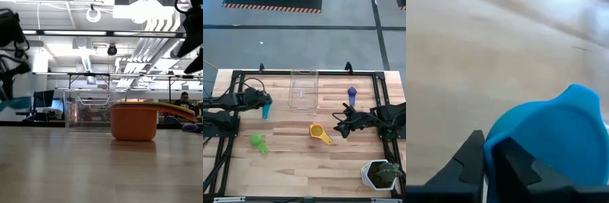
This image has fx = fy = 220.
### Estimate the distance between the camera and the light blue cup near (564, 141). Measure in centimetres.
Depth: 12 centimetres.

### Checking: how far is the light blue cup near (564, 141) from point (518, 21)? Measure in centimetres.
Best guess: 14 centimetres.

### camera to point (518, 21) longer than camera to point (494, 201)?
yep

### From where this photo was taken, how far away is point (533, 196)? Measure in centimetres.
Approximately 6 centimetres.

### Does the gap between the lens and point (458, 52) exceed 30 centimetres?
nope

### What's the 3D distance point (606, 12) to point (519, 60)? Measure in centimetres.
16 centimetres

### What's the camera depth reading for point (413, 179)? Measure in centimetres.
It's roughly 15 centimetres from the lens.

### Depth-wise, which is further back, point (519, 60) or point (606, 12)?
The more distant is point (606, 12).

